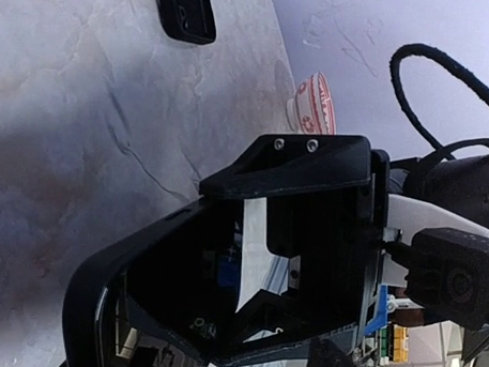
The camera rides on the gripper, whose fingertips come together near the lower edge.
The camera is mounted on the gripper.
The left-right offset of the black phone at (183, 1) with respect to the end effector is 0.5 inches to the left.
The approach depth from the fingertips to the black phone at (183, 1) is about 9.9 inches.
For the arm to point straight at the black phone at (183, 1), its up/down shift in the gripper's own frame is 3.4 inches up.
